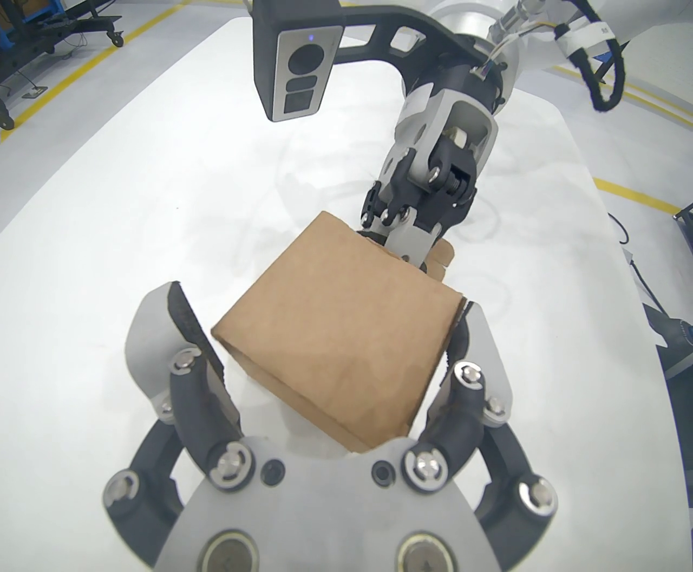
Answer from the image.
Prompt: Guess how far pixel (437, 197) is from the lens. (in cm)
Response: 13.0 cm

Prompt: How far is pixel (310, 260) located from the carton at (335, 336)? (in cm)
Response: 3.9 cm

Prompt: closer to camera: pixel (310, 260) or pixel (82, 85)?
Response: pixel (310, 260)

